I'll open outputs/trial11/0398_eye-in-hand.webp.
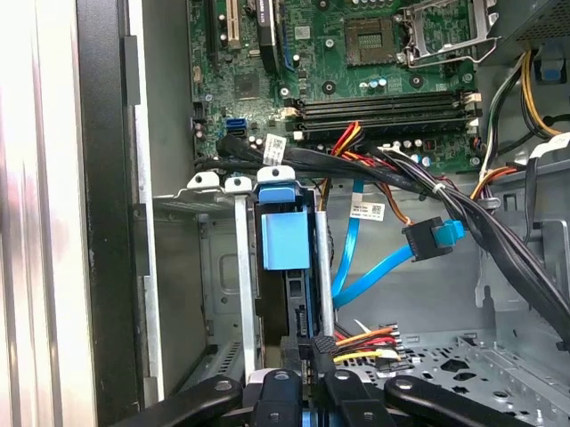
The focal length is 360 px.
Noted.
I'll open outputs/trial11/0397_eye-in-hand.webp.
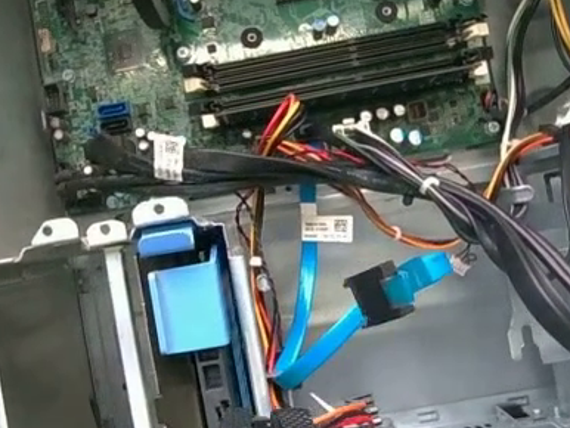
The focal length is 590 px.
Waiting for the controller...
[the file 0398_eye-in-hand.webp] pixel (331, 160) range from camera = 230 mm.
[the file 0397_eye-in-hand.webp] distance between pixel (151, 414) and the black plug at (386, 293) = 91 mm.
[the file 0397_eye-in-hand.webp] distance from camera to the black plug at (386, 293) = 213 mm.
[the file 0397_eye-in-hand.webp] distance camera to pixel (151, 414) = 182 mm.
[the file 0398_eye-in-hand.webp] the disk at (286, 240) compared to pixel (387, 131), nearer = The disk at (286, 240).
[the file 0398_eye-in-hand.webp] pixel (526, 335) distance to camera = 259 mm.
